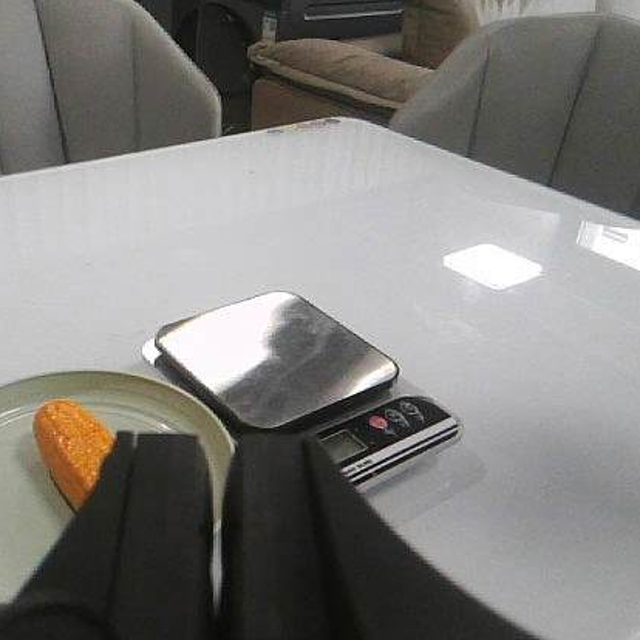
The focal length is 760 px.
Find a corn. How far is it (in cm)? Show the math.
Pixel: (74, 445)
Edges: (48, 468), (98, 419)
Size in the image = √((98 - 48)² + (468 - 419)²) = 70 px
True size ≈ 4.0 cm
Distance from the camera = focal length × true size / size in the image = 760 × 4.0 / 70 = 43.4 cm
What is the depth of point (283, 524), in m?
0.092
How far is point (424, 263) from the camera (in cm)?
76.6
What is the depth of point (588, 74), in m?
1.112
